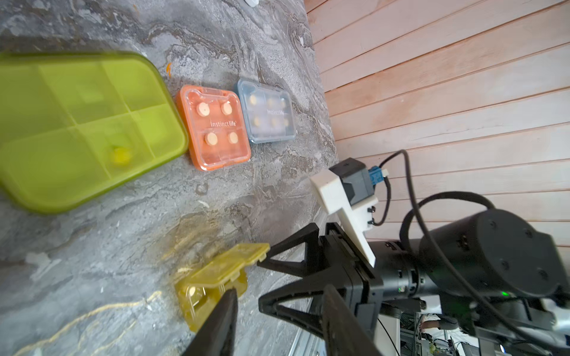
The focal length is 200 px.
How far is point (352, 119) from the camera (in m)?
0.576
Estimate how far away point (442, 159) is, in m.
0.519
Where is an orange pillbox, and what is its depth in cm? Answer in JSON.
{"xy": [208, 108], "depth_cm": 17.6}
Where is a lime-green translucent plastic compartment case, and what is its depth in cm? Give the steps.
Position in the image: (92, 126)
Opposite edges: (91, 54), (94, 195)
Size in pixels = √((94 − 91)² + (195 − 54)²) = 141 px
Actual size ≈ 7.5 cm
Depth = focal length × actual size ÷ size in pixels = 200 × 7.5 ÷ 141 = 10.6 cm
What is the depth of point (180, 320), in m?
0.160
